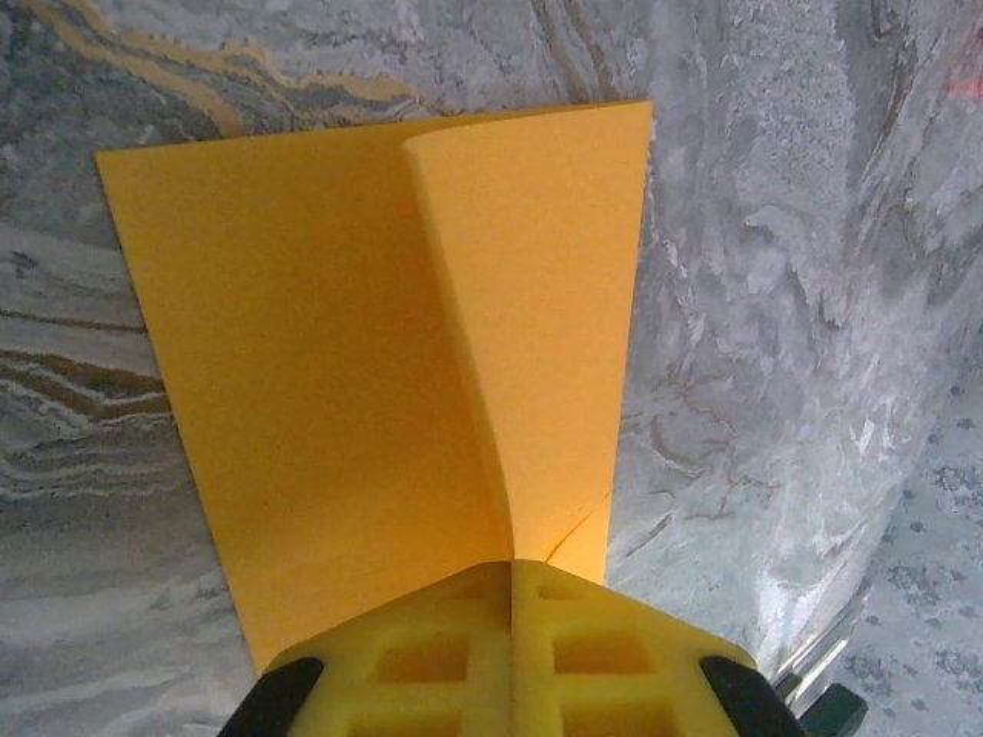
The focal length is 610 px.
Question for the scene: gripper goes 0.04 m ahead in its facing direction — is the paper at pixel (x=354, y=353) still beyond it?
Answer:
No
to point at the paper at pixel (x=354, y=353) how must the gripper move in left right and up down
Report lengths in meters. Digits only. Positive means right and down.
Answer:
(-0.024, -0.033)
